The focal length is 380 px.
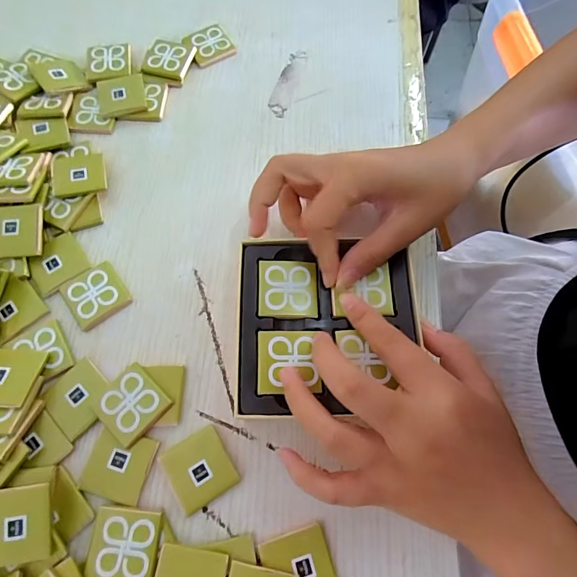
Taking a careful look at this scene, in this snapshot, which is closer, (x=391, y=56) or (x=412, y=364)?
(x=412, y=364)

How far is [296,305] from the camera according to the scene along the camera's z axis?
22.9cm

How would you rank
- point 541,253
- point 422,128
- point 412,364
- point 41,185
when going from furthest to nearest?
point 541,253
point 422,128
point 41,185
point 412,364

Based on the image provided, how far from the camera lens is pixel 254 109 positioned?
315 mm

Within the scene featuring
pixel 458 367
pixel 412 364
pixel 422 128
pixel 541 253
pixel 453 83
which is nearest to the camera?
pixel 412 364

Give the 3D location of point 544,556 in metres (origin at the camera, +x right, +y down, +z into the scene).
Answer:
(0.121, 0.127, 0.182)

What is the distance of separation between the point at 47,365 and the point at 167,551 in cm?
13.1

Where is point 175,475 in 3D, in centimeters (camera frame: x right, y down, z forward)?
(-6.5, 10.7, 22.0)

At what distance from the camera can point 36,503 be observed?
0.666 ft

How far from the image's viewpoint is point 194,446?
0.746ft

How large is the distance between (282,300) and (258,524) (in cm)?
12.6

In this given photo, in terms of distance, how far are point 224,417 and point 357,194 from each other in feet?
0.51

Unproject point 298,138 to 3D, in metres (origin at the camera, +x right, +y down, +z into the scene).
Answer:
(0.008, -0.120, 0.307)

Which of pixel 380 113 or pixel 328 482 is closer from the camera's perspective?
pixel 328 482

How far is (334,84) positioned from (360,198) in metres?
0.17

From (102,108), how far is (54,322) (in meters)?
0.17

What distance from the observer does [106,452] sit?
0.736 feet

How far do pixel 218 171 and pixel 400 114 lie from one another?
15.5 centimetres

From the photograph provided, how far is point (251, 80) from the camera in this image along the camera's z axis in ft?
1.07

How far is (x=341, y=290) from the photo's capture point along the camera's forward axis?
22.8 centimetres

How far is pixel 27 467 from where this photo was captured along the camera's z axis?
0.22m

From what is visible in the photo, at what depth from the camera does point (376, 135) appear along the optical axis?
31.0 centimetres

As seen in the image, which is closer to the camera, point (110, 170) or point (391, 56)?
point (110, 170)
